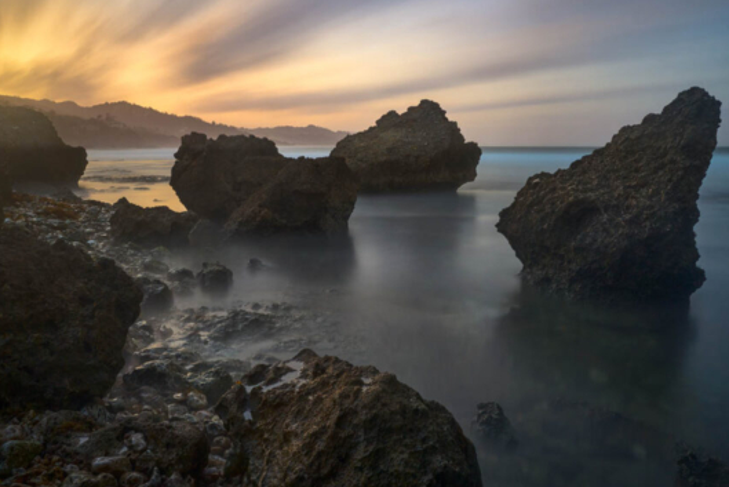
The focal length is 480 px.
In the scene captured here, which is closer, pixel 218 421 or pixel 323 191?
pixel 218 421

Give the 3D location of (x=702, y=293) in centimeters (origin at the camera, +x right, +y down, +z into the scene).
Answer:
(671, 98, 952)

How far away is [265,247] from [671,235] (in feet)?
30.1

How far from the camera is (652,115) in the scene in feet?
28.9

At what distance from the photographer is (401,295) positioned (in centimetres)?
936

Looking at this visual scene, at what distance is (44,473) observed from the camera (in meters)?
2.96

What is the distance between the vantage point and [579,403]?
5.20 m

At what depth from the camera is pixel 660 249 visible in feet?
25.0

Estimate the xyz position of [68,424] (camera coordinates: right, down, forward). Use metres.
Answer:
(-2.15, 1.31, 3.47)

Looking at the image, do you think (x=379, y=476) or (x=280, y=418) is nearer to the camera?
(x=379, y=476)

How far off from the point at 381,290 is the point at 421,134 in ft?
66.9

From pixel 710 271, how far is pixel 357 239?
30.2 feet

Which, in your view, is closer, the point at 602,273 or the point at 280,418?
the point at 280,418

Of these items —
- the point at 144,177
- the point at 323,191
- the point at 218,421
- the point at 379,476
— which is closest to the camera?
the point at 379,476

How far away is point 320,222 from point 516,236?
21.8ft

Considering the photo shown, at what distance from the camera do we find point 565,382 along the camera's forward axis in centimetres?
570

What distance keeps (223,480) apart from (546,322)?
19.1 ft

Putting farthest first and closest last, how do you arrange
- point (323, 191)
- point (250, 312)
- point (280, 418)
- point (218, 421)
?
point (323, 191)
point (250, 312)
point (218, 421)
point (280, 418)

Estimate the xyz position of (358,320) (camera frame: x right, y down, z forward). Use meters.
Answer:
(-0.09, 1.26, 7.78)

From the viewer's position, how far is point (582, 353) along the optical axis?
648 cm

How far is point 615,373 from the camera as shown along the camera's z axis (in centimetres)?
592

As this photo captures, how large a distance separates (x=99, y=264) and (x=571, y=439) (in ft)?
17.3

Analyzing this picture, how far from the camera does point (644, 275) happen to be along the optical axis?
7720 millimetres
